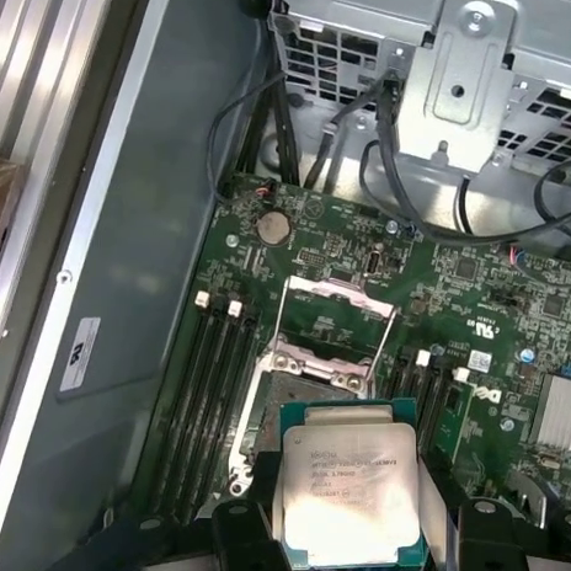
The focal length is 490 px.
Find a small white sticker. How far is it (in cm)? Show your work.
Position in the image: (87, 326)
Edge pixels: (70, 389), (90, 318)
Span in pixels = sqrt((90 - 70)^2 + (389 - 318)^2) = 74 px
Real span: about 3.0 cm
Depth = focal length * real span / span in pixels = 490 * 3.0 / 74 = 19.9 cm
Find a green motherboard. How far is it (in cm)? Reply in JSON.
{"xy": [522, 341], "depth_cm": 30.0}
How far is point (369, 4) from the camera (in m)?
0.234
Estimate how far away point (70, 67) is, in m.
0.341
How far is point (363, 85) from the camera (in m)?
0.288
